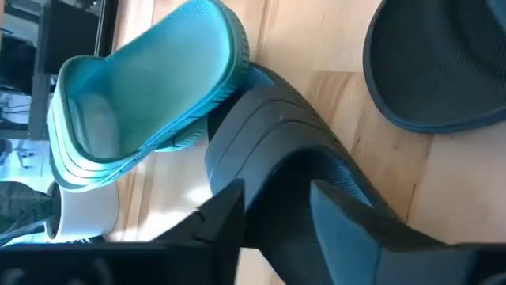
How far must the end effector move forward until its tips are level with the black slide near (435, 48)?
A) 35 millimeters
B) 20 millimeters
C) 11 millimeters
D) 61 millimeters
D) 61 millimeters
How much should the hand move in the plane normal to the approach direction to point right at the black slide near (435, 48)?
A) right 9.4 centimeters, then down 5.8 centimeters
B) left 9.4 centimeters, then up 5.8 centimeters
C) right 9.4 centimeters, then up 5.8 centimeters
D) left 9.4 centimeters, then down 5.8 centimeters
C) right 9.4 centimeters, then up 5.8 centimeters
